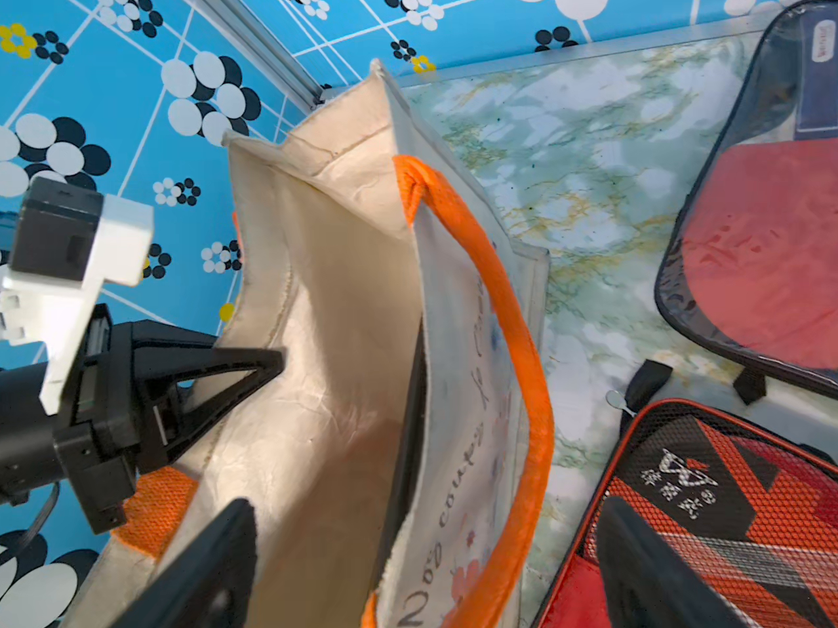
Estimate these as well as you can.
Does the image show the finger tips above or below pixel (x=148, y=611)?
Above

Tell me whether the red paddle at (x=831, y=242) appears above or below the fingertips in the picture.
Above

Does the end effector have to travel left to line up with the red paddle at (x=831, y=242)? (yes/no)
No

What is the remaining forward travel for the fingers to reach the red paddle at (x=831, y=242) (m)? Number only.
0.216

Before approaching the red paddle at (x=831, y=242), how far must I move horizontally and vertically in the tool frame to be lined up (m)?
right 0.281; down 0.028

